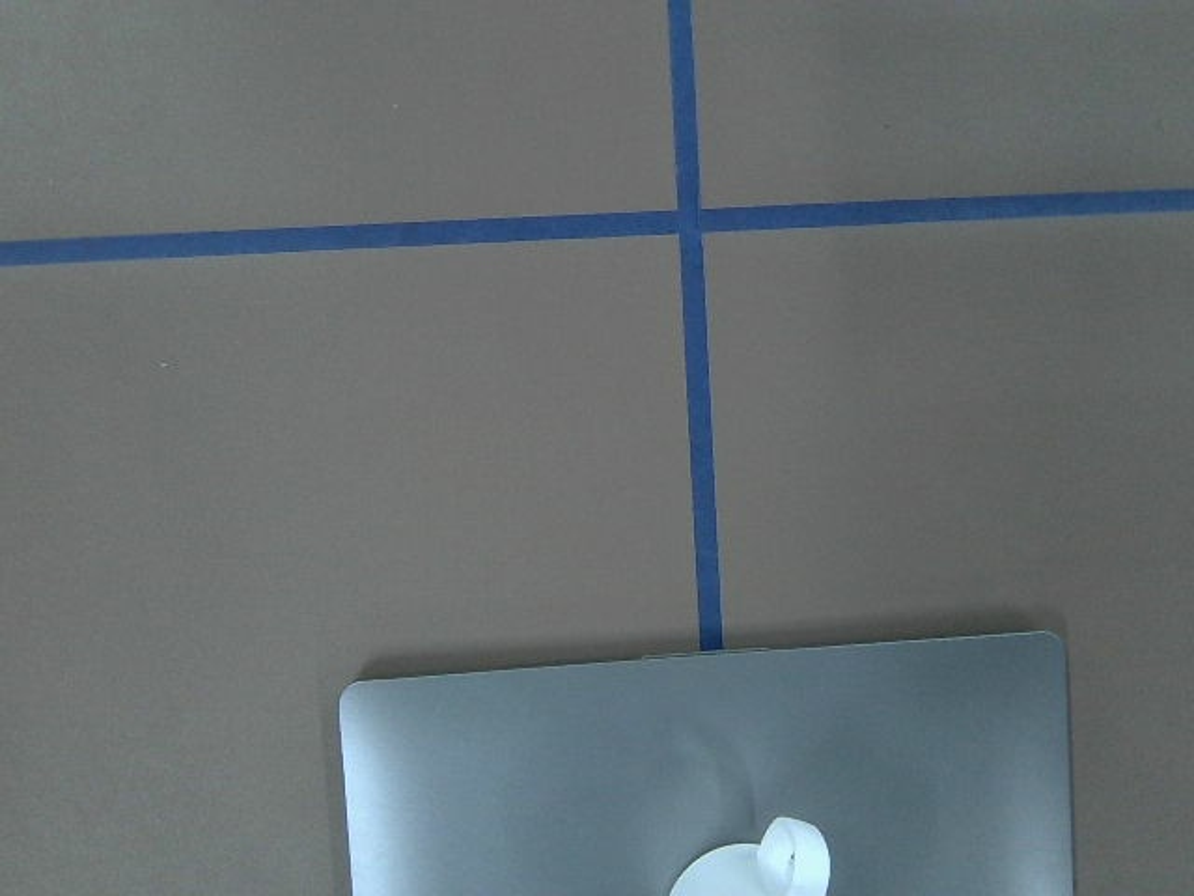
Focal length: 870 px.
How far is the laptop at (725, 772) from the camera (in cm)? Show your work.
Real span ≈ 30.7 cm
Opposite edges: (346, 784), (1067, 763)
Apparent span = √((1067 − 346)² + (784 − 763)²) = 721 px
Depth = focal length × real span / apparent span = 870 × 30.7 / 721 = 37.0 cm
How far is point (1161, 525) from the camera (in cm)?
37.9
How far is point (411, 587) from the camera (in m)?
0.369
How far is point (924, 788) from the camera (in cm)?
36.8
